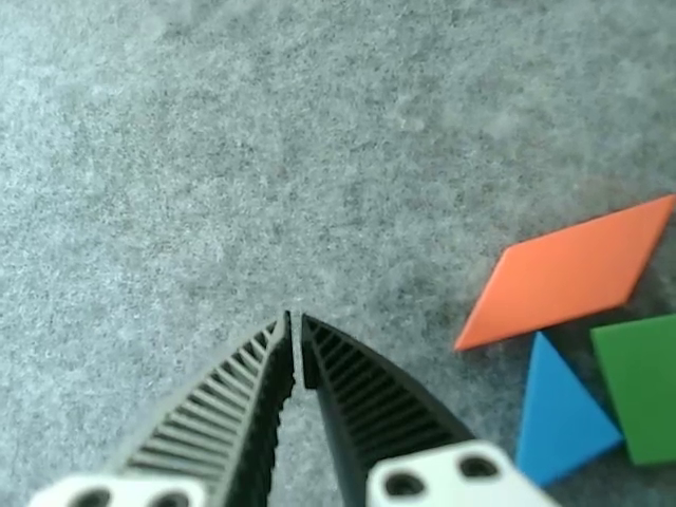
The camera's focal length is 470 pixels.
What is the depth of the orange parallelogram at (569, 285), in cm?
13.1
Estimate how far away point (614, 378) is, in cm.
12.5
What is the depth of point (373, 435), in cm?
8.7
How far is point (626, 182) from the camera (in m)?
0.147
